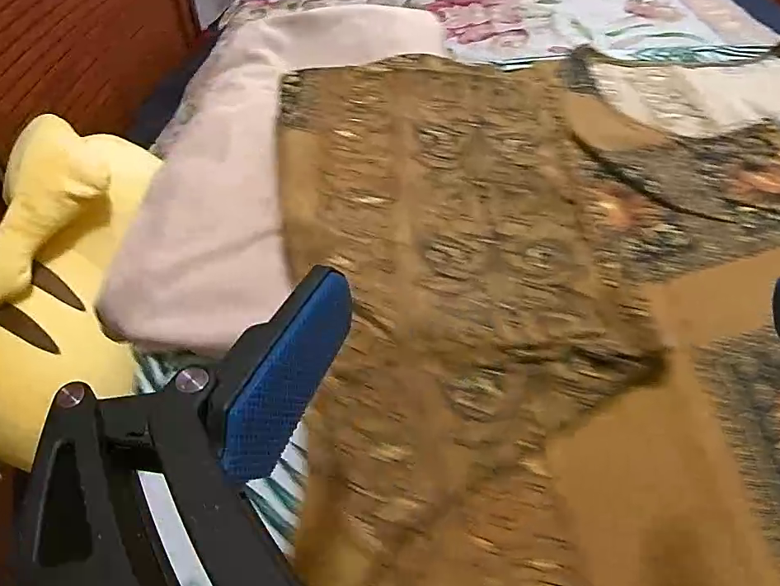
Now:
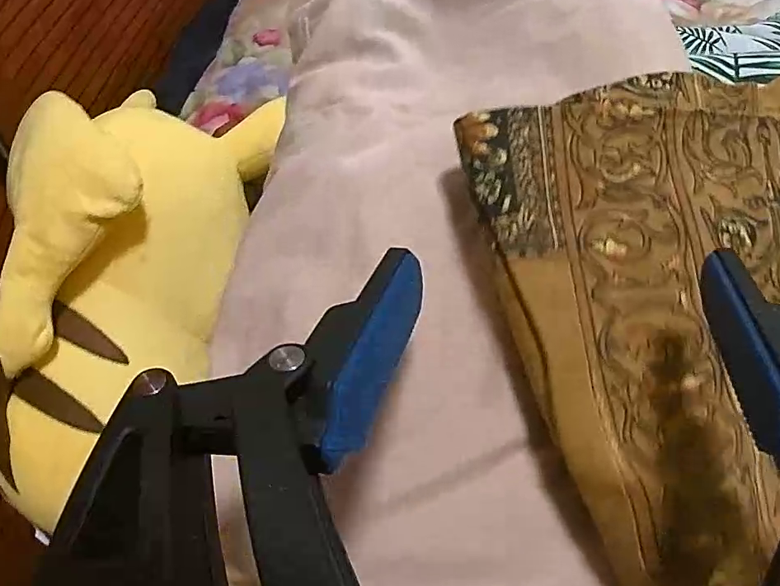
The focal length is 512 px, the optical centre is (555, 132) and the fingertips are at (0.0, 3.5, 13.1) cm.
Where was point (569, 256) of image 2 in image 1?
[318, 133]
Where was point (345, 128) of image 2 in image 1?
[230, 97]
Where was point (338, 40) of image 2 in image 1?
[236, 55]
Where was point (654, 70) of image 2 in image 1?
[406, 53]
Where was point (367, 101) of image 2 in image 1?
[245, 84]
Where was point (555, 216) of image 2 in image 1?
[314, 115]
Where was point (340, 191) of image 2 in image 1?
[220, 124]
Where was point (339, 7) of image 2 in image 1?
[240, 38]
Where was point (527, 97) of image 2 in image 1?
[320, 65]
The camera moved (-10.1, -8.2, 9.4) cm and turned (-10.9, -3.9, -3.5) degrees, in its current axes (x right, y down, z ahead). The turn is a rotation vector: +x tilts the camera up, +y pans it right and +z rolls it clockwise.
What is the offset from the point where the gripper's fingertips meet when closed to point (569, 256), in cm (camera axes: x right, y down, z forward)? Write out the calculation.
In image 1: (318, 133)
Lens distortion: large, but it has little effect on this depth
With the camera's turn undone = (318, 133) rotated by (10.9, 3.9, 3.5) degrees = (358, 22)
Shift in y = 22 - 256 = -234 px
Pixels from centre = 22 - 132 = -110 px
Depth = (focal length * move down - pixels from centre * move ahead) / shift = (512 * (-8.2) - (-110) * 9.4) / (-234) = (-4198.4 - (-1034)) / (-234) = -3164.4 / (-234) = 13.5 cm
Right of the camera = (x - centre x) * depth / focal length = (569 - 555) * 13.5 / 512 = 0.4 cm
Down from the camera = (y - centre y) * depth / focal length = (256 - 132) * 13.5 / 512 = 3.3 cm
From the fingertips = (right, down, depth) - fingertips = (0.4, 3.3, 13.5) - (0.0, 3.5, 13.1) = (0.4, -0.2, 0.4) cm
Between the fingers? yes
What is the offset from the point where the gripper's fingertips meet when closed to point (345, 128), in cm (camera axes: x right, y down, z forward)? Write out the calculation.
In image 1: (230, 97)
Lens distortion: too large to triangulate
Depth ≈ 17.3 cm
Right of the camera ≈ -7.6 cm
Down from the camera ≈ -0.1 cm
From the fingertips = (right, down, depth) - fingertips = (-7.6, -0.1, 17.3) - (0.0, 3.5, 13.1) = (-7.6, -3.6, 4.2) cm
Between the fingers? no
